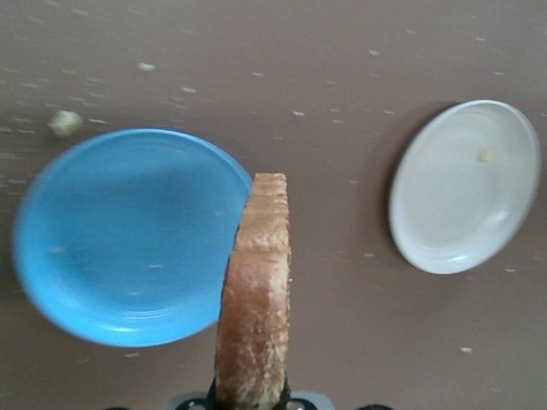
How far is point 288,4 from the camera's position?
0.37 m

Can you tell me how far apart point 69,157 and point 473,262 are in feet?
1.48

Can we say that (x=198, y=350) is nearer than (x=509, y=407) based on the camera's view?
Yes

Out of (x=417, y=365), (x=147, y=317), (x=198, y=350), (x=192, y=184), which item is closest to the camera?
(x=192, y=184)

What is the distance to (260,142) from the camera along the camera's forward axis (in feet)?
1.33

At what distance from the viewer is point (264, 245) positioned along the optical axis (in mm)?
125

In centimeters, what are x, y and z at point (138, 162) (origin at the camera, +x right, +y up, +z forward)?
(-11.0, 3.4, 36.5)

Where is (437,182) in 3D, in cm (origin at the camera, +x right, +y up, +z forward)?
(17.5, 2.4, 47.2)

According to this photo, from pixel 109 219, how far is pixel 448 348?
1.534 ft

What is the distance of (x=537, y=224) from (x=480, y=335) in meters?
0.17

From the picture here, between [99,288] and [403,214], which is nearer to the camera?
[99,288]

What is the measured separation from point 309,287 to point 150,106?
0.808ft

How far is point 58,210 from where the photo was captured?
0.35 metres

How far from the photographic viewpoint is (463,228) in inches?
20.34

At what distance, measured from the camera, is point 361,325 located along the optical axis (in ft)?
1.72

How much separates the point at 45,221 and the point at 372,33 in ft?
1.06

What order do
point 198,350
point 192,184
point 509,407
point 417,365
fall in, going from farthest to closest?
point 509,407 > point 417,365 > point 198,350 > point 192,184

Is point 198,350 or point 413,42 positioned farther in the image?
point 198,350

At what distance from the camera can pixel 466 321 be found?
0.59 m

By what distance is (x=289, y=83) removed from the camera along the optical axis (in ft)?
1.30

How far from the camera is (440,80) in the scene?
44.8 cm

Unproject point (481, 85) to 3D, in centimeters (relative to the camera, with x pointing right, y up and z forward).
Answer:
(22.2, 12.7, 46.9)

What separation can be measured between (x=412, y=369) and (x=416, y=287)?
0.414 feet
